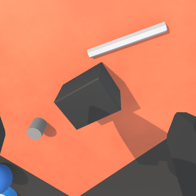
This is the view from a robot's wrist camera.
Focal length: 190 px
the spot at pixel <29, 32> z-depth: 6 inches
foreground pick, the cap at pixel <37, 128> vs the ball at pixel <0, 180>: the cap
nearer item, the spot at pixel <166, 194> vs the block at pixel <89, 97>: the block at pixel <89, 97>
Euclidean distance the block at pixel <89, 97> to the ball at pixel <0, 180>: 7 inches
